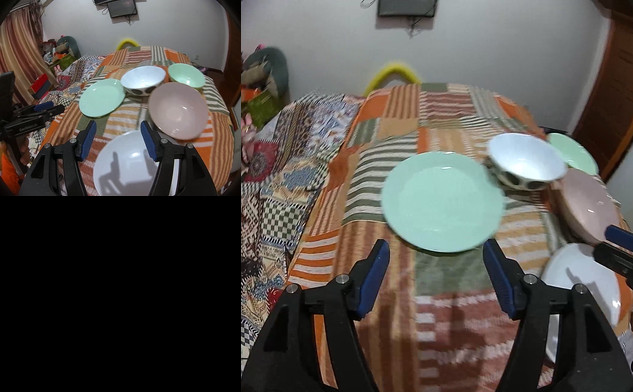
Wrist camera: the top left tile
Prompt: I need to know if the large pink bowl at (178, 110) is closer than 40 centimeters to the camera. Answer yes or no.
Response: yes

Prompt: Which of point (77, 43) or point (124, 72) is the shorter distance from the camera? Tell me briefly.
Response: Point (124, 72), it seems.

Prompt: Along the viewing direction, how far away is the white plate at (125, 162)? Tell me briefly.
Response: Depth: 17.1 centimeters.

Prompt: Find the distance between the green plate at (101, 99) and the camera. Tell me briefly.
Response: Somewhere near 34.3 centimeters.

Prompt: In the actual world, the green bowl at (186, 75) is how far from the large pink bowl at (178, 110)? Tell me briefly.
Response: approx 16.5 centimeters

Prompt: Find the distance between the striped patchwork blanket at (125, 120) and the camera. Answer in a sentence.
Response: The depth is 24.0 centimeters.

Prompt: At what distance from the camera does the green bowl at (186, 75) appear? Answer in a sentence.
Response: The depth is 27.8 centimeters.

